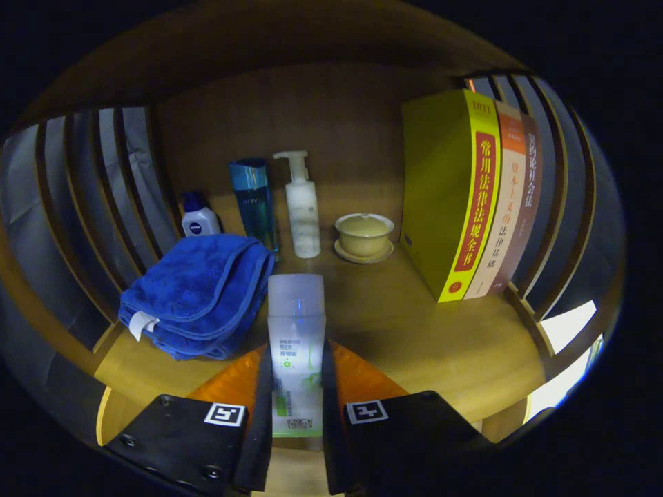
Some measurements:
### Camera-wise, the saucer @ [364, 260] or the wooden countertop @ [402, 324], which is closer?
The wooden countertop is closer to the camera.

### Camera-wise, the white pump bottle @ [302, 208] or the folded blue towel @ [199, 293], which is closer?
The folded blue towel is closer to the camera.

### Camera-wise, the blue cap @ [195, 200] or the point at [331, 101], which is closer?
The point at [331, 101] is closer to the camera.

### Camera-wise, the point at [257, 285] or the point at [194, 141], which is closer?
The point at [257, 285] is closer to the camera.

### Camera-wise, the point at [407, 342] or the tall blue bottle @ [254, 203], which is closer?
The point at [407, 342] is closer to the camera.

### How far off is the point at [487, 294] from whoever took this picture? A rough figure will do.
25 centimeters.

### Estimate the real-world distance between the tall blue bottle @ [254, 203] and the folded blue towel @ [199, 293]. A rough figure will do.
roughly 16 centimeters

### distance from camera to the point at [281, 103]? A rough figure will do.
The camera is 26 centimeters from the point at [281, 103].

